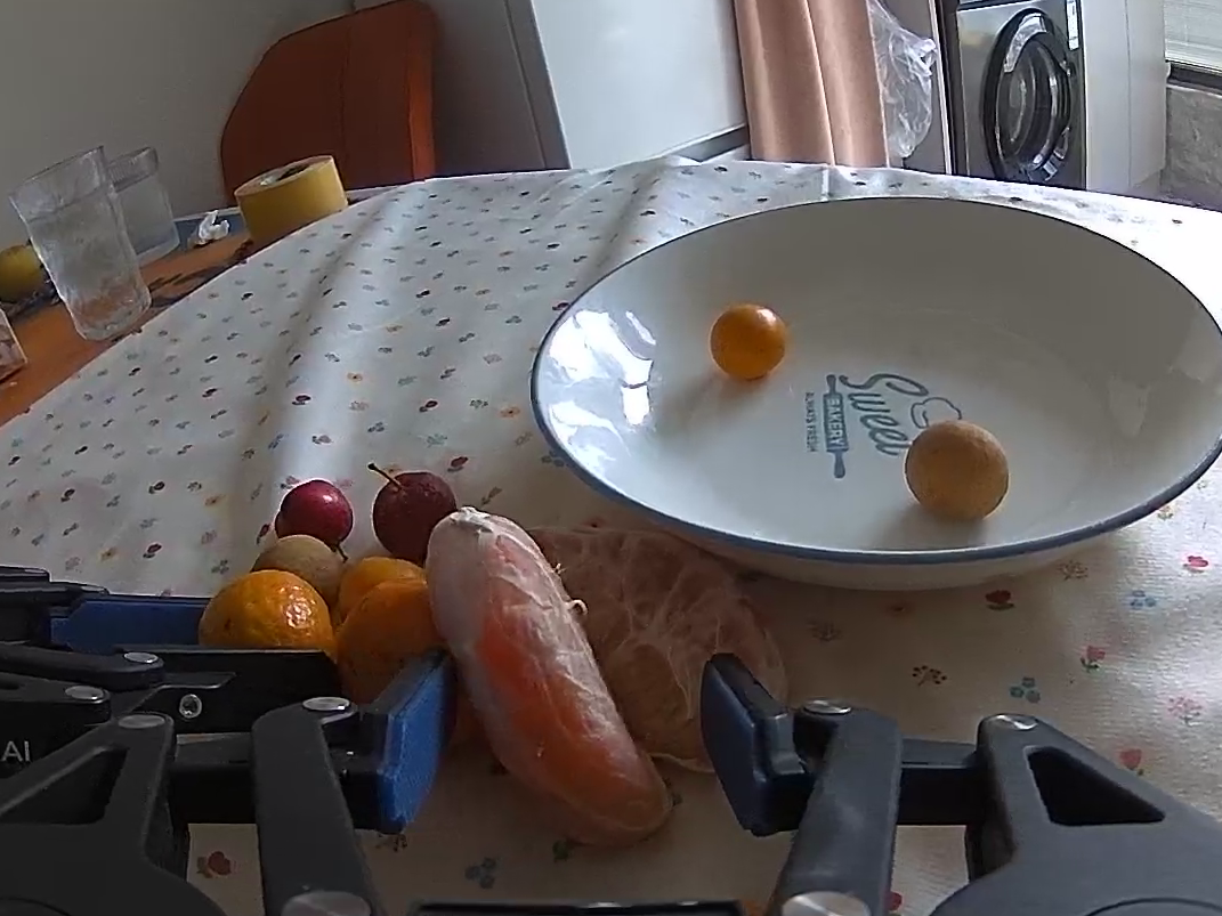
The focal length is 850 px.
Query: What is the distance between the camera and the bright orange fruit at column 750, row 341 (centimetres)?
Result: About 27.2cm
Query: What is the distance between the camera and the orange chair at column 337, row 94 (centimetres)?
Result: About 116.1cm
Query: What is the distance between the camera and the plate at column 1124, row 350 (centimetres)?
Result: About 22.2cm
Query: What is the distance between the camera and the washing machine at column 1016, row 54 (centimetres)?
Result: About 145.5cm
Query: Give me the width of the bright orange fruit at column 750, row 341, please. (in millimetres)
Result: About 26mm
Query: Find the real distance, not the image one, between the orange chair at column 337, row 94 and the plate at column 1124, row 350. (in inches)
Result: About 47.2in
